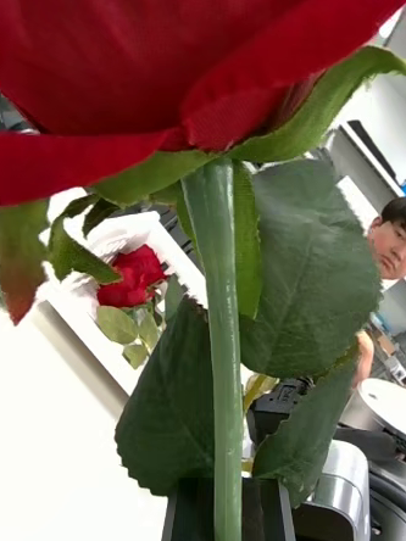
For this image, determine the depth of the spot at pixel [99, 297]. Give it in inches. 25.4 inches.
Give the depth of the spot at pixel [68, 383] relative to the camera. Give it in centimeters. The depth is 53.5 centimeters.
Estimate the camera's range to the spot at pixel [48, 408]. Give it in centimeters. Estimated at 48.6 centimeters.
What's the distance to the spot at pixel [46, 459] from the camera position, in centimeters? Close to 44.2 centimeters.
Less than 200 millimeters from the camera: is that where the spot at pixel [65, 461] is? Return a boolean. False
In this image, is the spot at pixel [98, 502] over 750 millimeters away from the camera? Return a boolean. False
